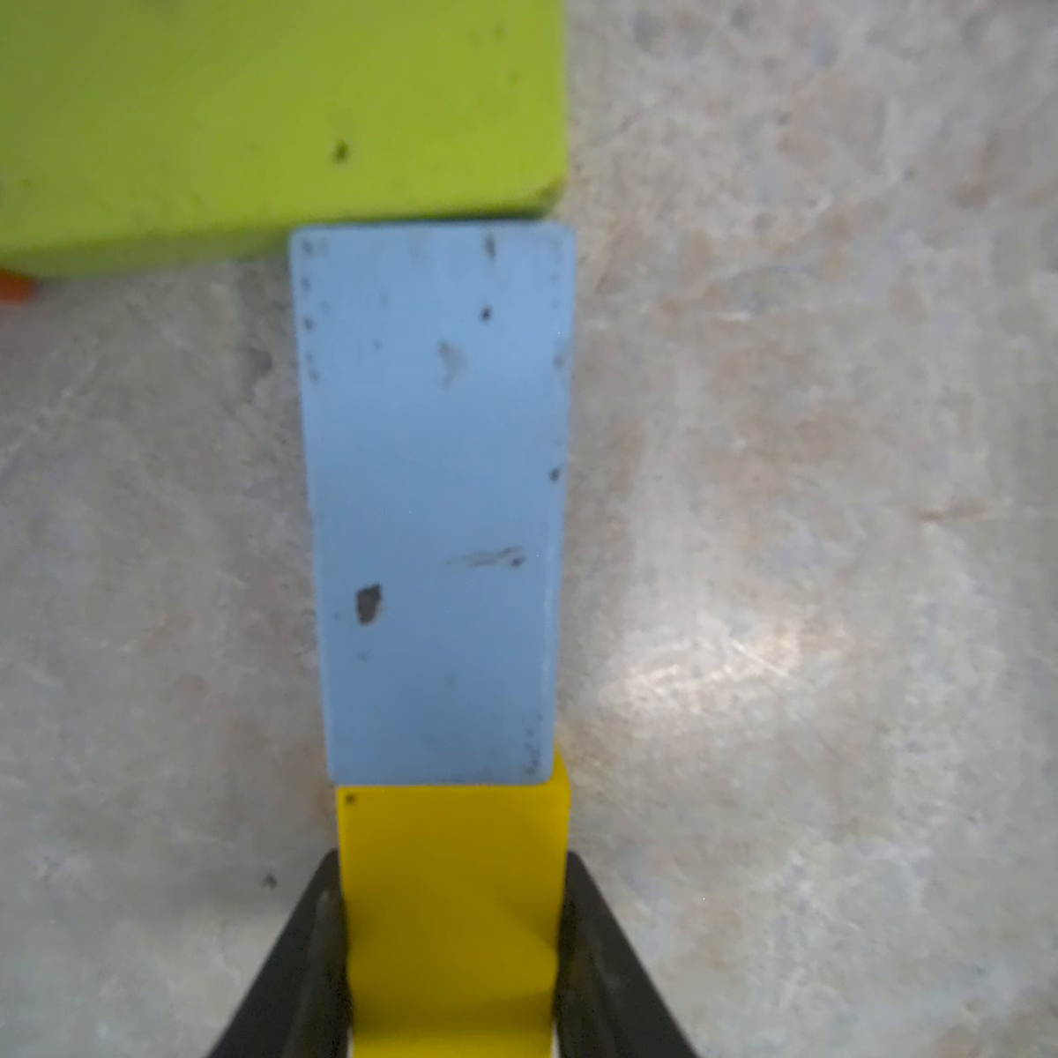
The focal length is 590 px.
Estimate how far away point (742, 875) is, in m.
0.098
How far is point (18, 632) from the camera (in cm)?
8.5
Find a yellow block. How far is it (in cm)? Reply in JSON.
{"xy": [449, 961], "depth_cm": 8.1}
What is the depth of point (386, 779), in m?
0.074
